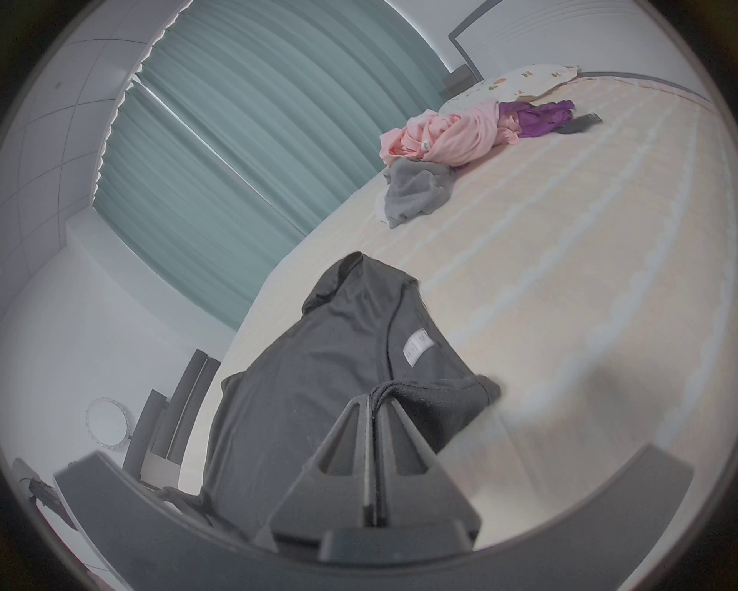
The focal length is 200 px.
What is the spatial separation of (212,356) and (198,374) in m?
0.27

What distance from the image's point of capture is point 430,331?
0.18 meters

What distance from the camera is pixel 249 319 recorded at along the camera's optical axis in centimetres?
90.5

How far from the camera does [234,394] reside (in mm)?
397

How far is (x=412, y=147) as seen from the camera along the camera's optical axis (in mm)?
321

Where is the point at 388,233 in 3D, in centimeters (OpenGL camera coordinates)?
(3.9, 12.3, -38.4)

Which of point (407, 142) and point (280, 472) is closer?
point (280, 472)

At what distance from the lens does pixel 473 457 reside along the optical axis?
0.312 ft

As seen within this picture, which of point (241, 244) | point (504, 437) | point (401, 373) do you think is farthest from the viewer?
point (241, 244)

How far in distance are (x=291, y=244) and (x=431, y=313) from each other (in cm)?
167.6

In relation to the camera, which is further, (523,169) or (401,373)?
(523,169)

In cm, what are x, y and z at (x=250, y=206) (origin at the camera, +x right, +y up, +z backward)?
(-95.8, 72.5, -139.1)

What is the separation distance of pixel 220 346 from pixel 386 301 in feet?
8.29

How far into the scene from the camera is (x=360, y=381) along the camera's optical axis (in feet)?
0.65

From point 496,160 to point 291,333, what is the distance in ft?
1.71

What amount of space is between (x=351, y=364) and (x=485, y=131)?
450 millimetres

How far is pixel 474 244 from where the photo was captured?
209 mm

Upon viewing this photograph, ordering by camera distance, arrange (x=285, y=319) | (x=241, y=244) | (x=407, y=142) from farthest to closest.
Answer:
(x=241, y=244)
(x=285, y=319)
(x=407, y=142)

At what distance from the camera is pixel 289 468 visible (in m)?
0.17

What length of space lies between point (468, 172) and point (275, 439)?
1.823 ft

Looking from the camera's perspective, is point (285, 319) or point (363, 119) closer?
point (285, 319)

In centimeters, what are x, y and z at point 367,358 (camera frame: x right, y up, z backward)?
(-0.1, -6.8, -21.2)

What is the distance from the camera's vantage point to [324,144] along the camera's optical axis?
3.865 feet
